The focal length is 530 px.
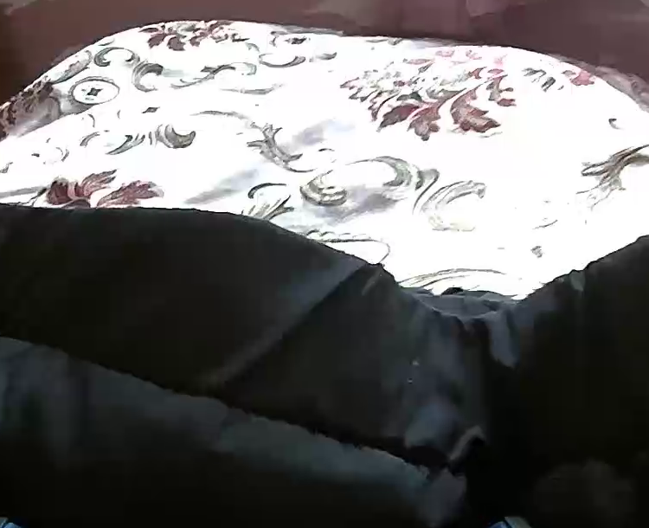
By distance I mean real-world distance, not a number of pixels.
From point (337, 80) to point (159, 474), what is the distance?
406 millimetres

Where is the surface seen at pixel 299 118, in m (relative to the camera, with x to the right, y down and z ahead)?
(-0.017, -0.114, 0.407)

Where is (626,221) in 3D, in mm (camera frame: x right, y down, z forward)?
(163, -30, 256)

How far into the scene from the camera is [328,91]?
432 millimetres

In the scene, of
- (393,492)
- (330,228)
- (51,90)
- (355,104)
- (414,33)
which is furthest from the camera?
(414,33)

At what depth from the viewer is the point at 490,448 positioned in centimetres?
11.1

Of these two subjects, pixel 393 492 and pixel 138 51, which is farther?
pixel 138 51

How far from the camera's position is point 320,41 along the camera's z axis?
2.498 ft

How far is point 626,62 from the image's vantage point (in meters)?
0.85

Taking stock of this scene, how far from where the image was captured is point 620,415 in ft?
0.32

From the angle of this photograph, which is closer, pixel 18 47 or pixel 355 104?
pixel 355 104

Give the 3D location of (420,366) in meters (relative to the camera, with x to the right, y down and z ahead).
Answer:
(0.021, 0.022, 0.115)

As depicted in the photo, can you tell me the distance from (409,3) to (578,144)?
71.2cm

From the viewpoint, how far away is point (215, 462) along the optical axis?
0.314ft

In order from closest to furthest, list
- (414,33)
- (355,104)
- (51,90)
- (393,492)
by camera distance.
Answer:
1. (393,492)
2. (355,104)
3. (51,90)
4. (414,33)

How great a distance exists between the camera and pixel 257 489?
95mm

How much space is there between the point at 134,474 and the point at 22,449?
0.088 feet

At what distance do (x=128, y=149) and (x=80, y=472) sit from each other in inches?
14.58

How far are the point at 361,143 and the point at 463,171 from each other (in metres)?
0.08

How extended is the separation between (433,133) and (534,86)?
0.326ft

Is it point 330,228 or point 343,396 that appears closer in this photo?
point 343,396

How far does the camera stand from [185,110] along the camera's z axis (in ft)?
1.55

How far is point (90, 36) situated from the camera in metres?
1.14
